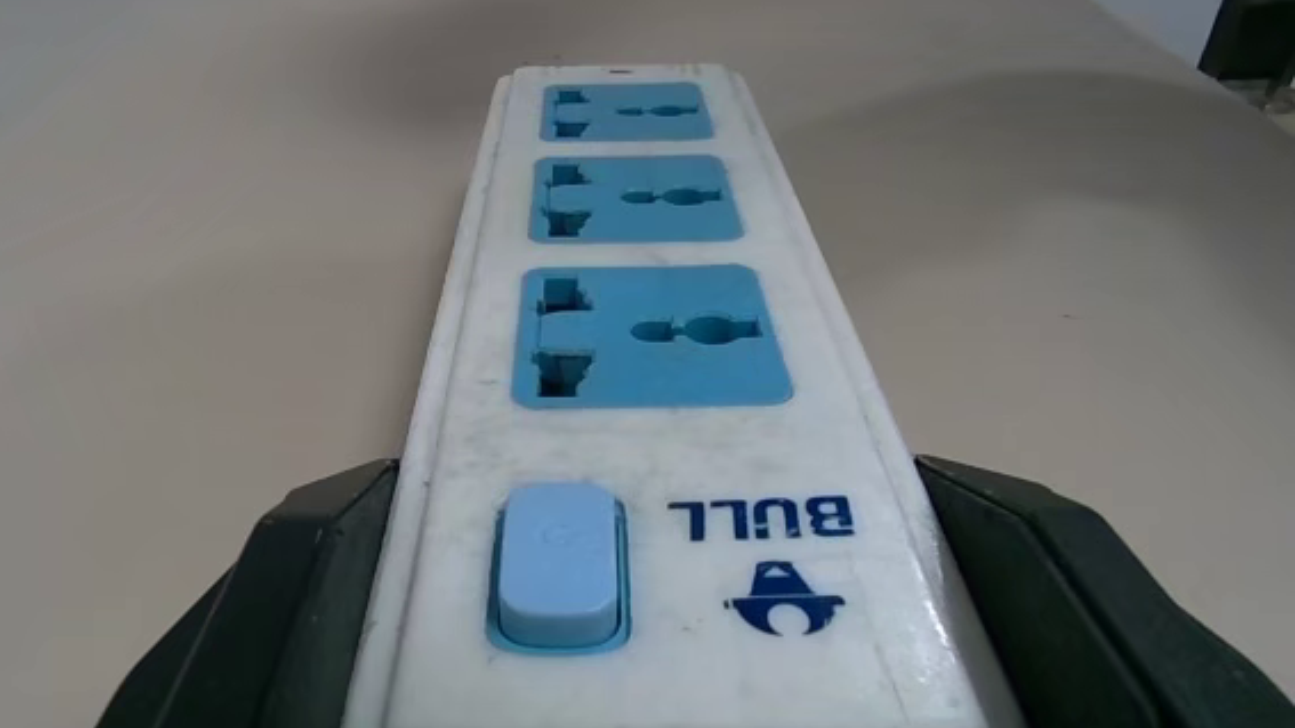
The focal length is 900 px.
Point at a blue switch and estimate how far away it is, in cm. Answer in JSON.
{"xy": [558, 564], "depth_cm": 8.0}
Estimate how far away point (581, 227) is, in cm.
15.1
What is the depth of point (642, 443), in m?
0.098
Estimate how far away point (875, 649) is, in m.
0.075
